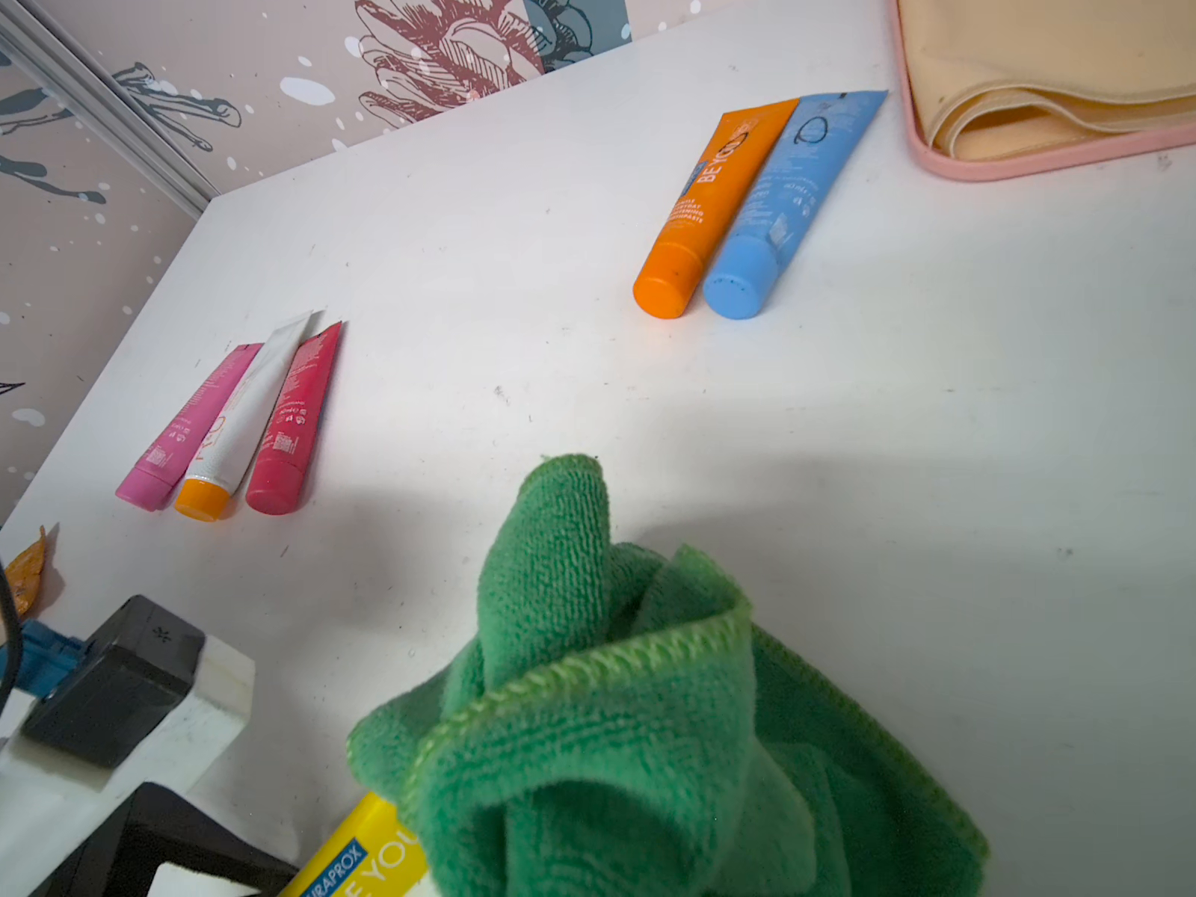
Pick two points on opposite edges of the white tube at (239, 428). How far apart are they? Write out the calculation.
Real span ~ 15.2 cm
Opposite edges: (191, 517), (301, 316)
Span in the image = sqrt((301 - 191)**2 + (517 - 316)**2) = 229 px
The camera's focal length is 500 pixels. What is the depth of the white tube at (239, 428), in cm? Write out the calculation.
Distance = focal length * real span / span in the image = 500 * 15.2 / 229 = 33.2 cm
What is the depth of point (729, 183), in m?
0.237
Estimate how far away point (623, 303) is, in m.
0.247
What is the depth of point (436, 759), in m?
0.061
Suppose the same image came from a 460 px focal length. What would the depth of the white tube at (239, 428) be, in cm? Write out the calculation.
Distance = focal length * real span / span in the image = 460 * 15.2 / 229 = 30.5 cm
